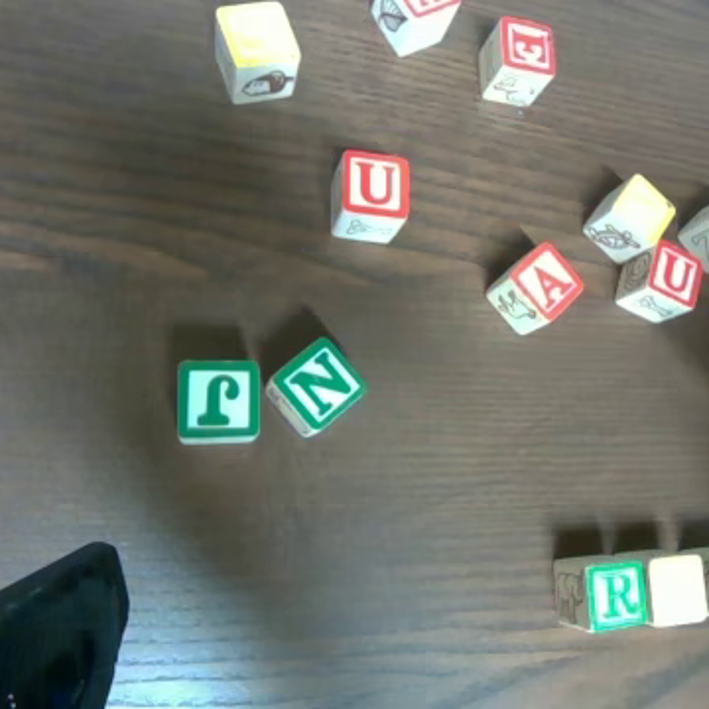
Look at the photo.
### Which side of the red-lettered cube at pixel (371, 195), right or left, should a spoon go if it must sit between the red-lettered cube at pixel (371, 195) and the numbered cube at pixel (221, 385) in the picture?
left

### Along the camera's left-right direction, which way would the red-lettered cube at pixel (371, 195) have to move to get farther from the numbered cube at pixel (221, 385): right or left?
right

